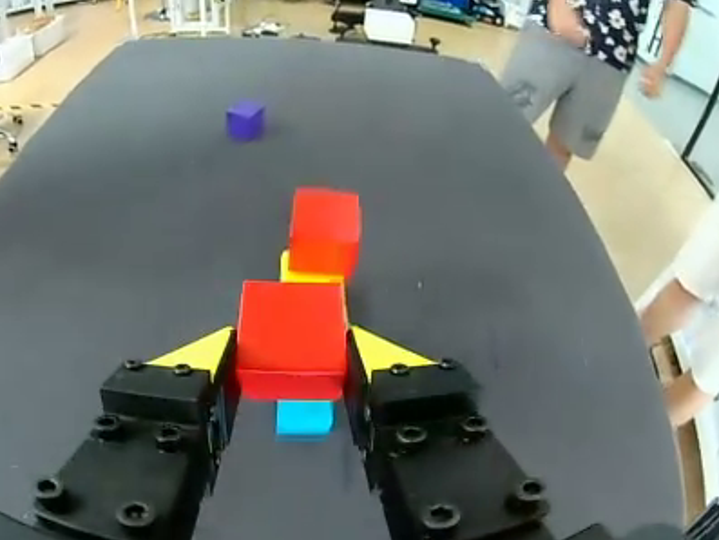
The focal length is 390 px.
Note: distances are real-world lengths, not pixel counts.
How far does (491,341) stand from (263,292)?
0.22 metres

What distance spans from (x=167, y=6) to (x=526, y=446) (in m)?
3.49

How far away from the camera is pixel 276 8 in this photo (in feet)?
8.79

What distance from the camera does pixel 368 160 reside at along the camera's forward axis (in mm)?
389

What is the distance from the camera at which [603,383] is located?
0.878ft

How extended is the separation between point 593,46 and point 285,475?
1059mm

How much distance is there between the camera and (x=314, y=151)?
0.38 m

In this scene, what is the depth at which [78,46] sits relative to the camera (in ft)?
6.29

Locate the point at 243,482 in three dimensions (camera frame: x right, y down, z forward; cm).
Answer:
(-6.1, 13.0, 19.5)

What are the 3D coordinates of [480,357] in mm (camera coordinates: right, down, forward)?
(91, 68, 272)

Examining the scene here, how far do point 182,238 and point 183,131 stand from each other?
0.519 feet

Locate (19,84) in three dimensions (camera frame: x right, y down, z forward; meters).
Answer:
(-2.264, -1.131, 1.566)

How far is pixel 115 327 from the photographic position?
23.2cm

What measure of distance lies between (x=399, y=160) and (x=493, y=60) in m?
2.86

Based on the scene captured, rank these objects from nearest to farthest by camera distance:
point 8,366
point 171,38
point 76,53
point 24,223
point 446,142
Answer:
point 8,366, point 24,223, point 446,142, point 171,38, point 76,53

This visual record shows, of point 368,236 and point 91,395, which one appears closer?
point 91,395

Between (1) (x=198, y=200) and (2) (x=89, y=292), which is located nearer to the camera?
(2) (x=89, y=292)

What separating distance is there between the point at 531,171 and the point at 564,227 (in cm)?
9.3

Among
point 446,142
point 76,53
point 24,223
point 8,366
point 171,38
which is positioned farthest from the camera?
point 76,53

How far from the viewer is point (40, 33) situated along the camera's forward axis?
1681 millimetres

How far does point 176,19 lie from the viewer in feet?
6.67

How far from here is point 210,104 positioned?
1.341 ft

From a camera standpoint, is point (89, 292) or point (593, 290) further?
point (593, 290)
